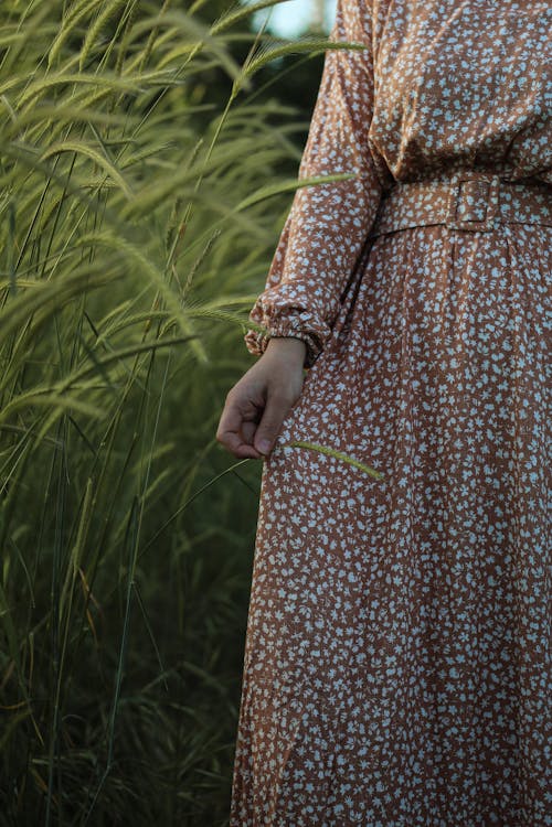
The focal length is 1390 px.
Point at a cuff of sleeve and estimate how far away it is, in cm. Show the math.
Position in the image: (285, 330)
Endpoints: (245, 335), (322, 344)
Apparent size = sqrt((322 - 245)**2 + (344 - 335)**2) = 78 px
Physical size ~ 8.0 cm
Depth = focal length * physical size / apparent size = 1390 * 8.0 / 78 = 142.6 cm
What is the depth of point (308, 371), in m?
1.452
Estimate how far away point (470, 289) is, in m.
1.422
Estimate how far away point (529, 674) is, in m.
1.377
